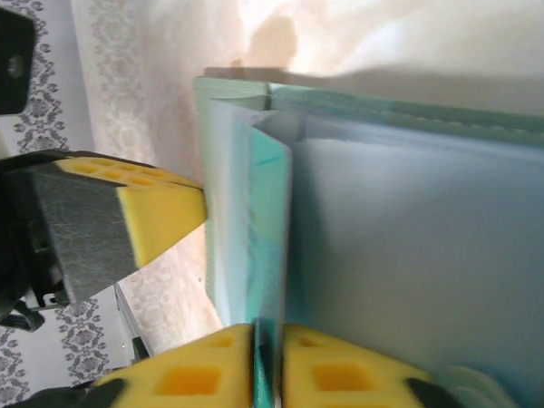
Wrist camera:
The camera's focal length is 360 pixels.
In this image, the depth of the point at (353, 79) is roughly 7.9 cm.
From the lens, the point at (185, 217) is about 15.5 cm away.
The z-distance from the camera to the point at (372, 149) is 7.1 cm.
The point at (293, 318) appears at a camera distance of 10.4 cm.
